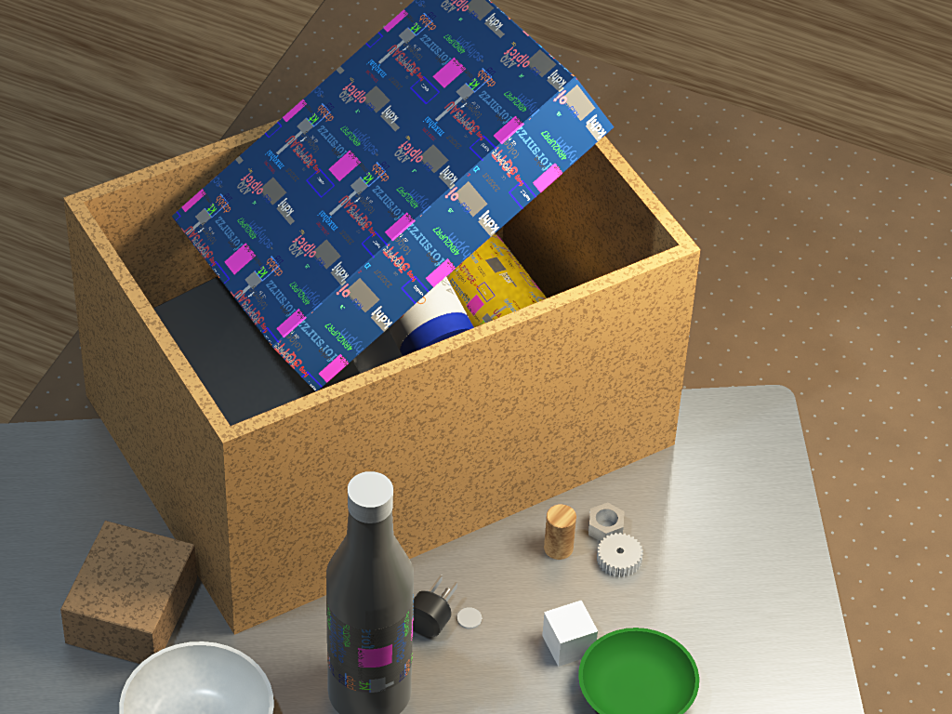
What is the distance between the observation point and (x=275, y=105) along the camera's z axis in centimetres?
241.0

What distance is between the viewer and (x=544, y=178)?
6.307 ft

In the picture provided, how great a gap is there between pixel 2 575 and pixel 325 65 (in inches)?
23.71

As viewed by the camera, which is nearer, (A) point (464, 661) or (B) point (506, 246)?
(A) point (464, 661)

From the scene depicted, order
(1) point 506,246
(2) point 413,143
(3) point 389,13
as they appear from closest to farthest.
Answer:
(2) point 413,143, (1) point 506,246, (3) point 389,13

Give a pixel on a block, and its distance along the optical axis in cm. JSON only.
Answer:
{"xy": [568, 632], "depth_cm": 201.4}

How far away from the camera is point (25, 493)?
2.120m

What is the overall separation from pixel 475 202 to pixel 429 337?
5.80 inches

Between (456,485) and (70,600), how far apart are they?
0.959 ft

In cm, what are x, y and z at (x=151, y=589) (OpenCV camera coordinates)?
(-23.3, 16.7, 201.0)

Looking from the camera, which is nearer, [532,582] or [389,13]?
[532,582]

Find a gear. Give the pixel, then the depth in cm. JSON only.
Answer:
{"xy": [619, 555], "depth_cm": 208.4}

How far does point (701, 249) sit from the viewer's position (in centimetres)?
231.3

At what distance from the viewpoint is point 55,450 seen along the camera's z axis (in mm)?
2148

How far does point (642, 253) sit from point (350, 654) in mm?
377

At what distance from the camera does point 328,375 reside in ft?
6.315

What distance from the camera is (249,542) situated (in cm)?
196.9

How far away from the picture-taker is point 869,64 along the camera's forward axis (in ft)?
11.410

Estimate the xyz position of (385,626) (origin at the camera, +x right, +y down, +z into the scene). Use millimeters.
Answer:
(-62, 183, 1906)
